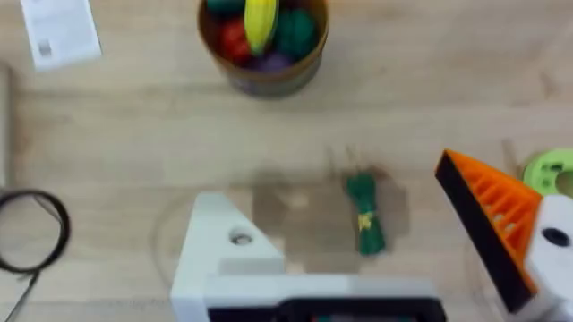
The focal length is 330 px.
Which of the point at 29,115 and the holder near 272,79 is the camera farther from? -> The point at 29,115.
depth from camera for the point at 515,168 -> 41.2cm.
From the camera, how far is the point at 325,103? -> 43.5cm.
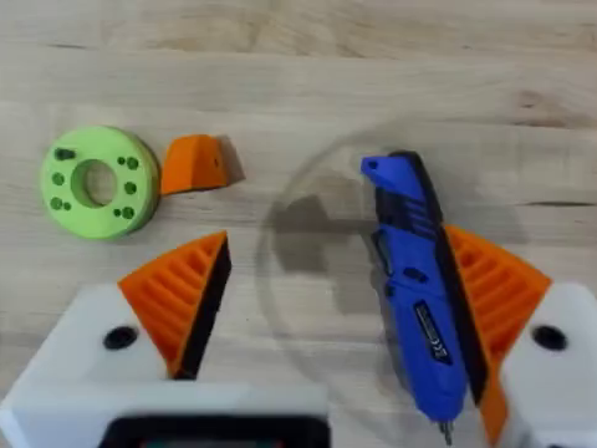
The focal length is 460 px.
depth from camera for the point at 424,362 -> 32.5cm.
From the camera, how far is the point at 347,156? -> 35.7cm.
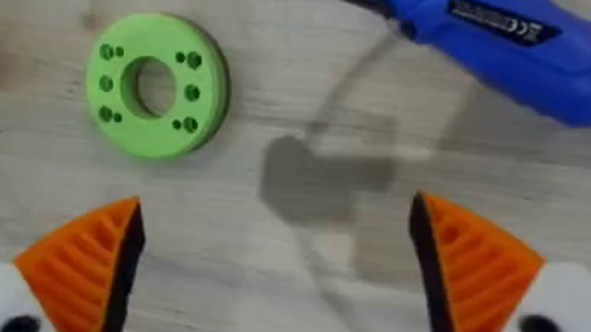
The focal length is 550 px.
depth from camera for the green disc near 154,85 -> 35.4cm.
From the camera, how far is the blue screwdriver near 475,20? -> 26.4cm.
